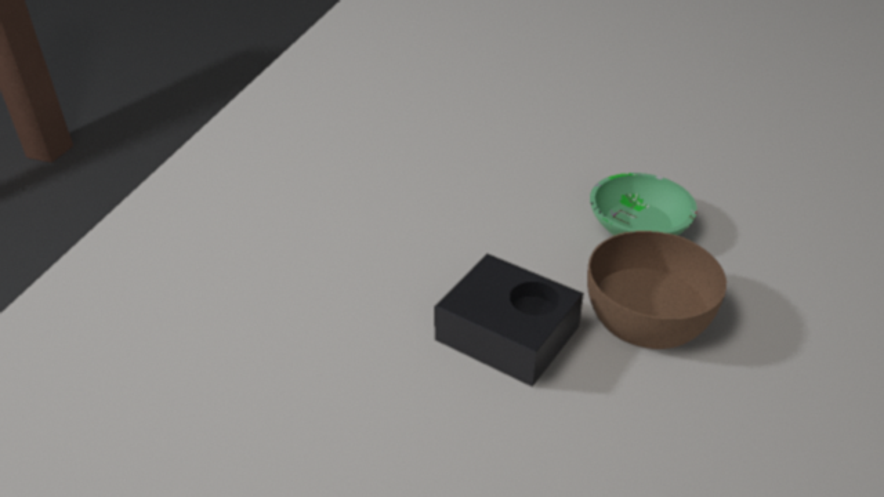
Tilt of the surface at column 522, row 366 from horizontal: 90 degrees
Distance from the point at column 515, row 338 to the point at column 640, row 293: 9.7 cm
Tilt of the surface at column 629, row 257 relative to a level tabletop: 74 degrees
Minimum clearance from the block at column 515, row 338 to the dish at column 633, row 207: 7.3 cm
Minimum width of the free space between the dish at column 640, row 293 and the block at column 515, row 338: 0.5 cm
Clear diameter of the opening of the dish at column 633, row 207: 6.0 cm
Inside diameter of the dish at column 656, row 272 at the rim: 7.2 cm
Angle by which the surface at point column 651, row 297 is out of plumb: 90 degrees
